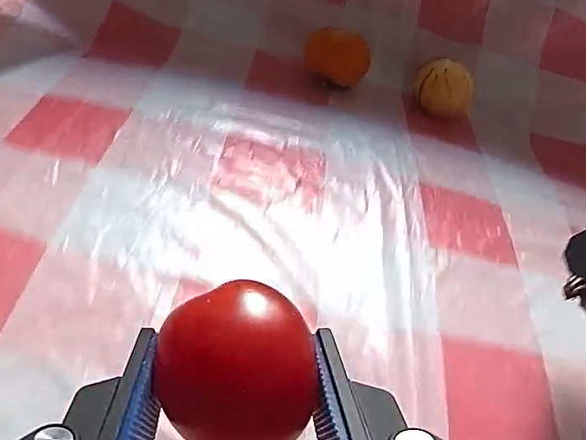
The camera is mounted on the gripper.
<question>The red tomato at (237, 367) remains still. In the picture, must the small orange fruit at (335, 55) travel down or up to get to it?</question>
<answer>Down.</answer>
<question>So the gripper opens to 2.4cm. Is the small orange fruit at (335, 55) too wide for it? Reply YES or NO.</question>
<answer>YES.</answer>
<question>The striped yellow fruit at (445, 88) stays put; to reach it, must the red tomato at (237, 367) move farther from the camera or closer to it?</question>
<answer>Farther.</answer>
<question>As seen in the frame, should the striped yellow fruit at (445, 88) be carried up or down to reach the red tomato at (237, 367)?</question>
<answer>Down.</answer>
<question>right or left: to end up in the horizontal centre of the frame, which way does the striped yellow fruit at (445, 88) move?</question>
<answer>Left.</answer>
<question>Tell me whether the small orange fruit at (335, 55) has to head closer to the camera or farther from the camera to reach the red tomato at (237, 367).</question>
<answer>Closer.</answer>
